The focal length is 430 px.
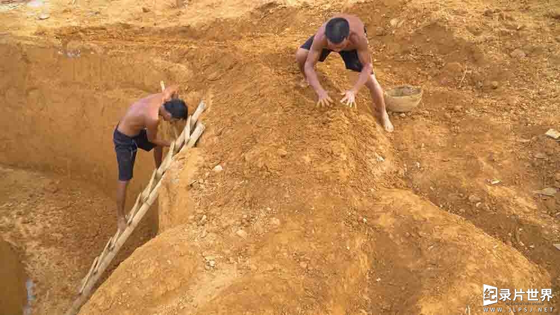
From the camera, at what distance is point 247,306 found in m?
2.37

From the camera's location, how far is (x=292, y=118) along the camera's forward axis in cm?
351

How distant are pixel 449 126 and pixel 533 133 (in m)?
0.69

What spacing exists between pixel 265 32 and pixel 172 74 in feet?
5.12

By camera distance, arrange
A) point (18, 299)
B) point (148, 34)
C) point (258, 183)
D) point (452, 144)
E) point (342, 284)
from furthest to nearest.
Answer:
point (148, 34)
point (18, 299)
point (452, 144)
point (258, 183)
point (342, 284)

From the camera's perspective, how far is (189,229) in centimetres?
295

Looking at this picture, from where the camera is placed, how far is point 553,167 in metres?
3.42

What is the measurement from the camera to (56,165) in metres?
6.25

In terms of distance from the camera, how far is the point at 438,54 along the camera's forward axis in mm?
4875

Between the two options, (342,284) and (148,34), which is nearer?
(342,284)

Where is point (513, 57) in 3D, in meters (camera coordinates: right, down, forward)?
(2.46, -1.05, 4.57)

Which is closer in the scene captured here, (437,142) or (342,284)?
(342,284)

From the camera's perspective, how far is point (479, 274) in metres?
2.50

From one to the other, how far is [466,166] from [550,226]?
2.46 feet

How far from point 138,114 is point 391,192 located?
235 centimetres

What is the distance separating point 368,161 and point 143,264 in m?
1.80

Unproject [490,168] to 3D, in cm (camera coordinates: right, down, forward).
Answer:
(168, 9, 346)

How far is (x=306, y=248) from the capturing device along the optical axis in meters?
2.69

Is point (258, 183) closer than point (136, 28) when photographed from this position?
Yes

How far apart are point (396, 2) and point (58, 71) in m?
4.48

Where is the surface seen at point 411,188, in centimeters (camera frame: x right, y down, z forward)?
(103, 24, 338)

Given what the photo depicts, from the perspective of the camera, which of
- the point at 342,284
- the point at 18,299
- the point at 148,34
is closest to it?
the point at 342,284

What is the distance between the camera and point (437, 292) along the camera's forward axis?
8.04ft
